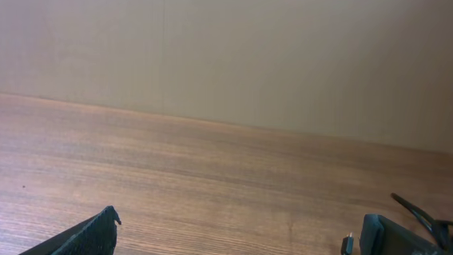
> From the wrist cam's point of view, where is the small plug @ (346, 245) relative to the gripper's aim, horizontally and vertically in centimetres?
12.4 cm to the right / 18.5 cm down
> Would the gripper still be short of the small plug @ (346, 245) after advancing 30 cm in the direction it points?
no
